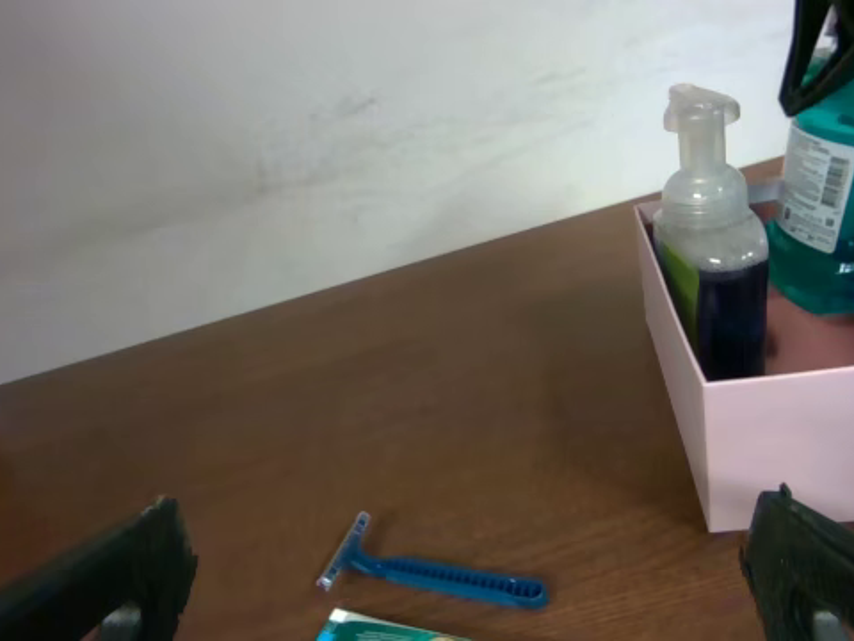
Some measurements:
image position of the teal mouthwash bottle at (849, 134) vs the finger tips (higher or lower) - higher
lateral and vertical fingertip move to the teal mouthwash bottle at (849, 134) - right 18.2 cm, up 3.2 cm
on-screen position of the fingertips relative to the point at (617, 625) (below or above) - above
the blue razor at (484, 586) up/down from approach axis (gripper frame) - down 16.0 cm
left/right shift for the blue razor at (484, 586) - right 0.6 cm
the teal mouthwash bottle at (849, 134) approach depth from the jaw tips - 21.9 cm
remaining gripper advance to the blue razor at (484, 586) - 12.0 cm
